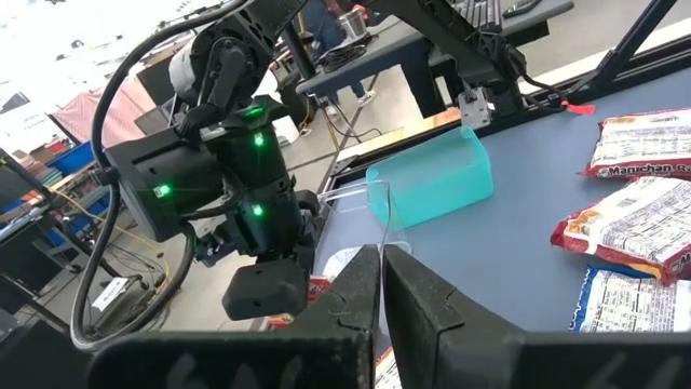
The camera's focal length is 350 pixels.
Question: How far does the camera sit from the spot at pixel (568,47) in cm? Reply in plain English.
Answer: Measured from the camera, the spot at pixel (568,47) is 263 centimetres away.

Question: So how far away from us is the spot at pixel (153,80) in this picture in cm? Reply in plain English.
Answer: The range from the camera to the spot at pixel (153,80) is 414 centimetres.

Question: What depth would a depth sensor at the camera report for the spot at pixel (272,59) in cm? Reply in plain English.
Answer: Measured from the camera, the spot at pixel (272,59) is 28 centimetres away.

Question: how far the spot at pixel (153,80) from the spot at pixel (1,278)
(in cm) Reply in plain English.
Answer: The direct distance between the spot at pixel (153,80) and the spot at pixel (1,278) works out to 253 centimetres.

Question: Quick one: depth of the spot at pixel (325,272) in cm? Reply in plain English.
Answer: The spot at pixel (325,272) is at a depth of 55 centimetres.

